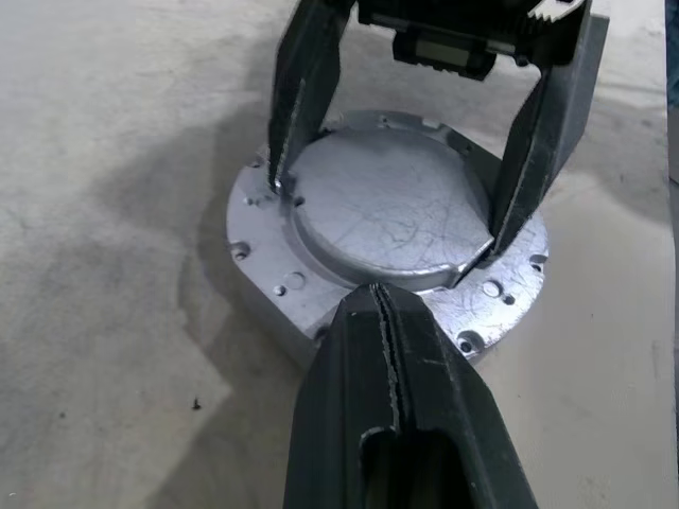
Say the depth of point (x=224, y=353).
12.4 centimetres.
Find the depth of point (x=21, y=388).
Approximately 11.3 centimetres.
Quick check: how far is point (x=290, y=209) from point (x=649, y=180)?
Somewhere around 17.7 centimetres.
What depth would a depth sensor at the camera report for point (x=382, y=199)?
That's 11.5 centimetres.
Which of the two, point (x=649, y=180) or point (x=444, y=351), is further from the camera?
Point (x=649, y=180) is the farther one.
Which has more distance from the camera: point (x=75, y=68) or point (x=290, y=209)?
Point (x=75, y=68) is the farther one.
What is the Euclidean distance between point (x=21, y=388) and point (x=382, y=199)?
I'd say 11.3 centimetres.
